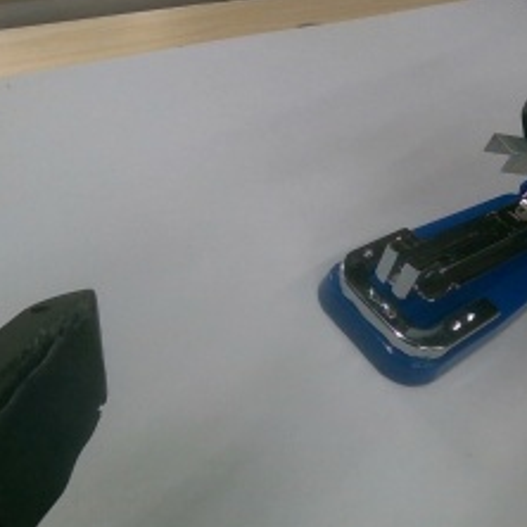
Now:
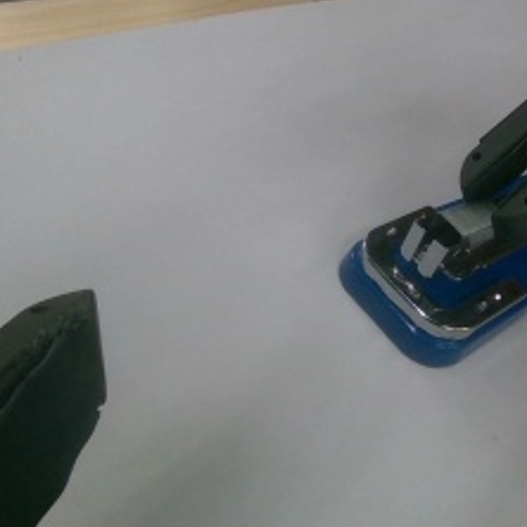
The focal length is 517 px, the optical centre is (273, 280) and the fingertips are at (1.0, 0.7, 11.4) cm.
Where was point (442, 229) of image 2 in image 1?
[415, 252]
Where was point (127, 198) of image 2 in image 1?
[116, 217]
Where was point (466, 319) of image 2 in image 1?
[440, 338]
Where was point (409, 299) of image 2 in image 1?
[385, 320]
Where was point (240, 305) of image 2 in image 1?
[224, 324]
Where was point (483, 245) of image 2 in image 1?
[457, 266]
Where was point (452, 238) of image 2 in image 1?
[424, 261]
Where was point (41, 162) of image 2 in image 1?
[30, 186]
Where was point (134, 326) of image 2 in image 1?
[124, 339]
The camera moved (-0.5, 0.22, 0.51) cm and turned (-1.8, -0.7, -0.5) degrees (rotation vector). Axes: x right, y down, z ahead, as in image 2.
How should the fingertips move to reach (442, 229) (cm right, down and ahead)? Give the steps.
Match in image 1: (415, 252)
Lens distortion: small
With the camera's turn undone = (415, 252) rotated by (1.8, 0.7, 0.5) degrees = (422, 237)
Parallax in x = 422 - 442 = -20 px
Pixels from centre = 422 - 273 = 149 px
Depth = (focal length * move right - pixels from centre * move ahead) / parallax = (517 * (-0.5) - 149 * 0.51) / (-20) = (-258.5 - 75.99) / (-20) = -334.49 / (-20) = 16.7 cm
Right of the camera = (x - centre x) * depth / focal length = (442 - 273) * 16.7 / 517 = 5.5 cm
Down from the camera = (y - centre y) * depth / focal length = (229 - 280) * 16.7 / 517 = -1.6 cm
From the fingertips = (right, down, depth) - fingertips = (5.5, -1.6, 16.7) - (1.0, 0.7, 11.4) = (4.5, -2.3, 5.3) cm
Between the fingers? no
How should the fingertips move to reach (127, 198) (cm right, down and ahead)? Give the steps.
Match in image 1: (116, 217)
Lens distortion: small
With the camera's turn undone = (116, 217) rotated by (1.8, 0.7, 0.5) degrees = (123, 199)
Parallax in x = 123 - 127 = -4 px, too small to triangulate
Depth ~ 21.4 cm
Right of the camera = (x - centre x) * depth / focal length = (127 - 273) * 21.4 / 517 = -6.0 cm
Down from the camera = (y - centre y) * depth / focal length = (198 - 280) * 21.4 / 517 = -3.4 cm
From the fingertips = (right, down, depth) - fingertips = (-6.0, -3.4, 21.4) - (1.0, 0.7, 11.4) = (-7.0, -4.1, 10.0) cm
Between the fingers? no
